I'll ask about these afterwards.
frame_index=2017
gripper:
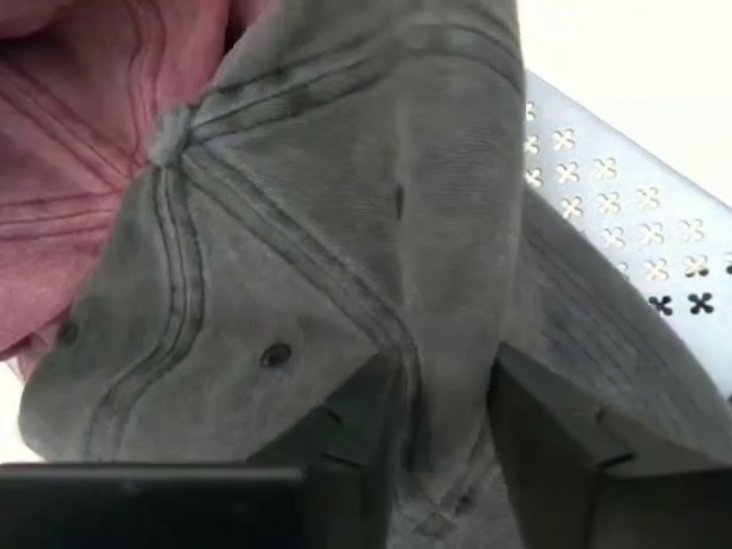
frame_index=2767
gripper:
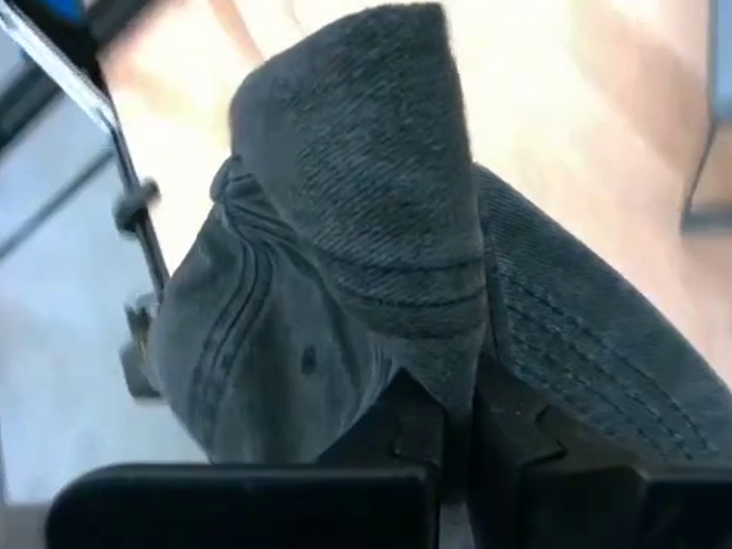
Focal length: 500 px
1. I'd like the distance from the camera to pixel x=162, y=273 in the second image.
482 millimeters
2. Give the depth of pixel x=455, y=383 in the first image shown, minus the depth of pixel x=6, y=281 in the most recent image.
-2223 millimeters
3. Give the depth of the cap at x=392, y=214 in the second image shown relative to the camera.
88 millimeters
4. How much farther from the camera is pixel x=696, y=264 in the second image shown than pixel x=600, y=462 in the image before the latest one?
218 millimeters
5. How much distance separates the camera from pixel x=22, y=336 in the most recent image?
2157 millimeters
